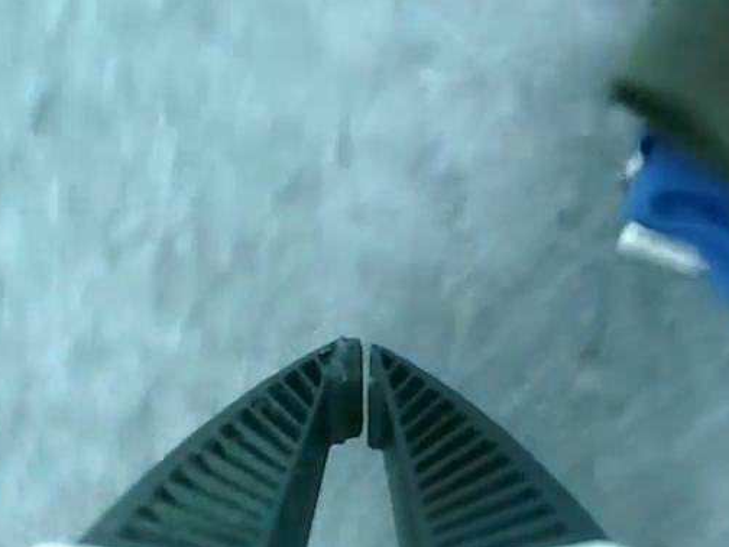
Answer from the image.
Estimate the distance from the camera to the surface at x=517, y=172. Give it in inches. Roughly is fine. 6
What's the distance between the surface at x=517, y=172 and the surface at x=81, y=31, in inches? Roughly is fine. 4
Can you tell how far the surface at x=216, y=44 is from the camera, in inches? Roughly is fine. 6
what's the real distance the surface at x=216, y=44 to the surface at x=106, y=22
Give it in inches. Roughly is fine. 1
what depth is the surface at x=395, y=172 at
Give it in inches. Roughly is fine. 6
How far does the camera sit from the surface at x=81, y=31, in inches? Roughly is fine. 6
